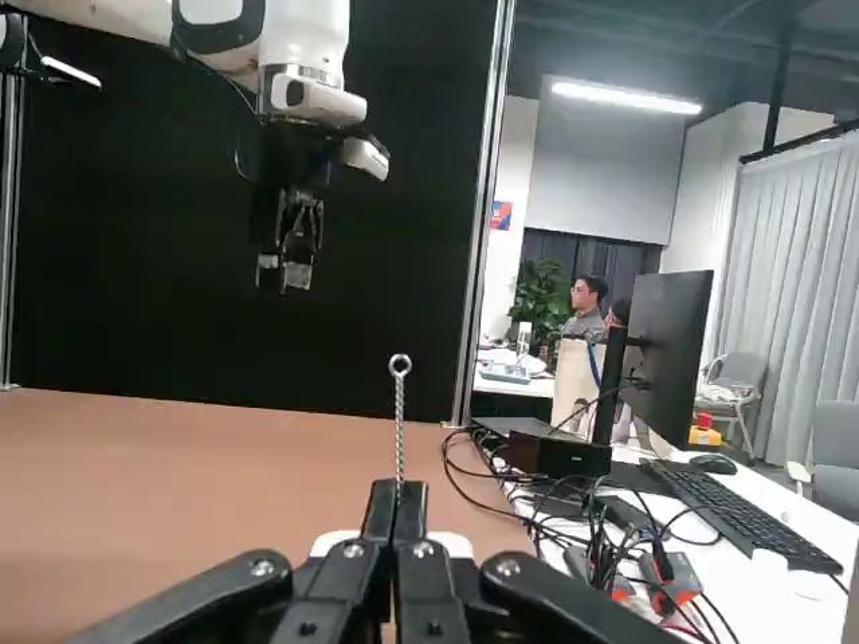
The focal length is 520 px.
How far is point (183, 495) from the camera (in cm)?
80.0
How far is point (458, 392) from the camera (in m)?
1.377
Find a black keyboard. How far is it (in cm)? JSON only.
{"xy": [744, 523], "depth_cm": 89.3}
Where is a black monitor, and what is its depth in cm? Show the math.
Position in the image: (669, 309)
Edge pixels: (652, 428), (675, 272)
Span in pixels = sqrt((675 - 652)^2 + (428 - 272)^2) = 158 px
True span ≈ 31.4 cm
Depth = focal length * true span / span in pixels = 520 * 31.4 / 158 = 103.3 cm
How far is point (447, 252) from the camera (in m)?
1.331
